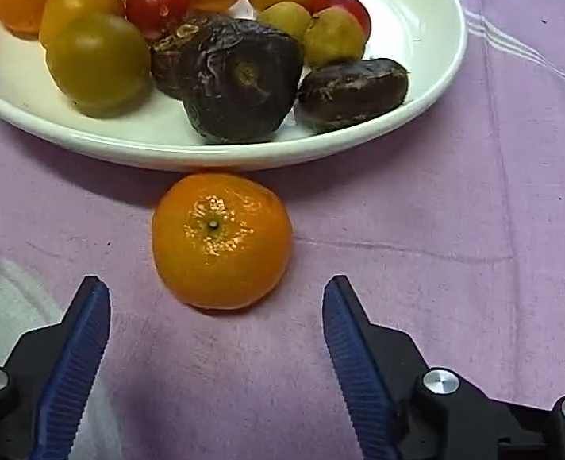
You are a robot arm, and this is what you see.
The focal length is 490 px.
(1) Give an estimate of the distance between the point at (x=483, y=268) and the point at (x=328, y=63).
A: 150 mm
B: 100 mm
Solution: B: 100 mm
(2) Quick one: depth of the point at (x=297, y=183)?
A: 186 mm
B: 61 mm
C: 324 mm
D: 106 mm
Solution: A: 186 mm
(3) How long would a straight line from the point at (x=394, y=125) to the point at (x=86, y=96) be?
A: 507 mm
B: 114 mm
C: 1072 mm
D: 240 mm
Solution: B: 114 mm
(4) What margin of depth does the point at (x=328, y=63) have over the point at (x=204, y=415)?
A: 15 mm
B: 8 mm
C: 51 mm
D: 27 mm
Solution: C: 51 mm
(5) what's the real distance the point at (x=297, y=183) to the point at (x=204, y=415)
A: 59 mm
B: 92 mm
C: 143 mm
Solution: B: 92 mm
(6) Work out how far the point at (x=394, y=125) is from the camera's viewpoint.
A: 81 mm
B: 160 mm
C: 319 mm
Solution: B: 160 mm
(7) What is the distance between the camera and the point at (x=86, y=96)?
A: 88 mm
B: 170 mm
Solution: B: 170 mm
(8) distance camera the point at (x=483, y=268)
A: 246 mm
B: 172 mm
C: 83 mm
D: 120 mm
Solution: B: 172 mm
